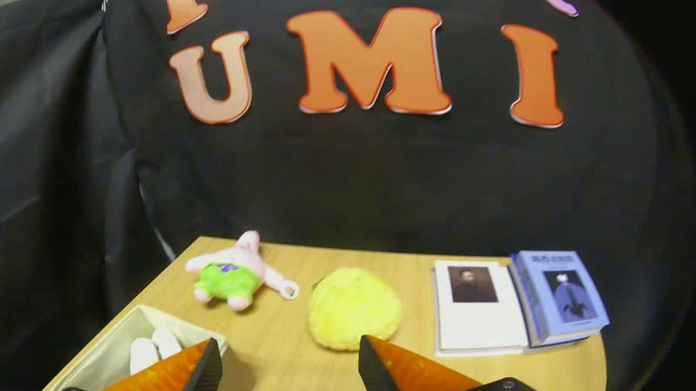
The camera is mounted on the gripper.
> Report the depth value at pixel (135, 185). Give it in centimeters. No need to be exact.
96 cm
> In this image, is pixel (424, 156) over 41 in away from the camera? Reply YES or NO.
NO
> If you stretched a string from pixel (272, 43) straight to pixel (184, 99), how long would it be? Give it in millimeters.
387 mm
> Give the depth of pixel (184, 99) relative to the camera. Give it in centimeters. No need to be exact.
80 cm
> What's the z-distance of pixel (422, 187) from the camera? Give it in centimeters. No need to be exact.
75 cm
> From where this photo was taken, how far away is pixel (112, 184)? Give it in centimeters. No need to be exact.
86 cm
